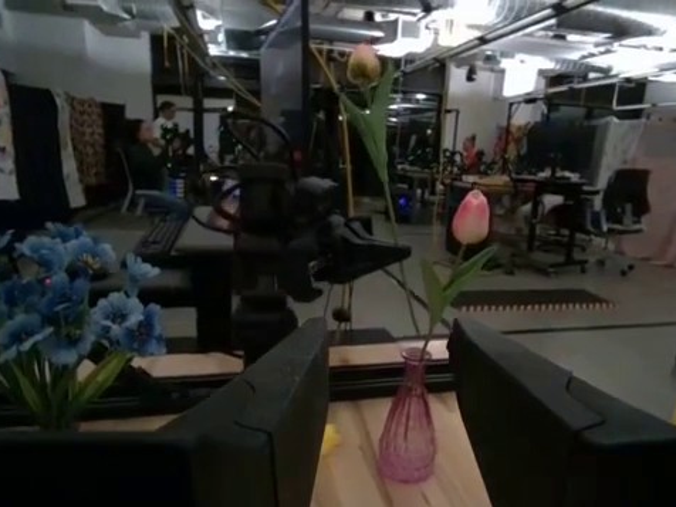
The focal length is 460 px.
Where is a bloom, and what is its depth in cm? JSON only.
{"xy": [475, 212], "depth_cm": 41.3}
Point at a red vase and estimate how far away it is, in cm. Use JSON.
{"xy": [408, 448], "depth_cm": 51.0}
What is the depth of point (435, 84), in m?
5.67
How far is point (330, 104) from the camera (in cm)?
123.2
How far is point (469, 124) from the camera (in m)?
5.65
